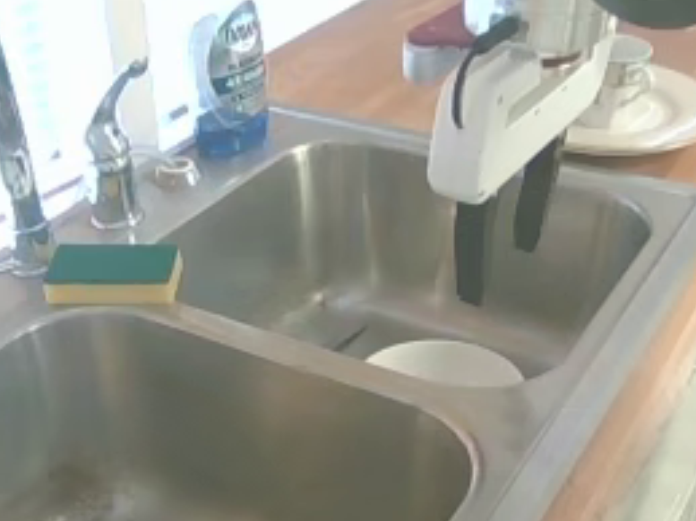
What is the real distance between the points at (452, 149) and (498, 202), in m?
0.076
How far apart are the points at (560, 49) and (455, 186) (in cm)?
10.1
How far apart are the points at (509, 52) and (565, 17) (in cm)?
3.7
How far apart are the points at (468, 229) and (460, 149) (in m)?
0.086
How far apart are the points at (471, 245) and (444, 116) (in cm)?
11.1
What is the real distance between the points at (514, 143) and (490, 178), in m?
0.033
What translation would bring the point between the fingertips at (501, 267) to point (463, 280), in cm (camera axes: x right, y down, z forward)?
-3.2, 1.1, -3.8
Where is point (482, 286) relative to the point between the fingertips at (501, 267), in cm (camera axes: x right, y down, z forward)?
-2.1, 1.5, -4.5
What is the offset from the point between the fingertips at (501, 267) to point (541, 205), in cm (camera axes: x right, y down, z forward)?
3.0, -4.4, 0.4
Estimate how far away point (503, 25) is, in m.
0.617
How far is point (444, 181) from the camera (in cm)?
63.0
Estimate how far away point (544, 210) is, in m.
0.765
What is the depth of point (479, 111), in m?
0.601
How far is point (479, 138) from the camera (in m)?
0.606
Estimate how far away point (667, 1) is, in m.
0.498
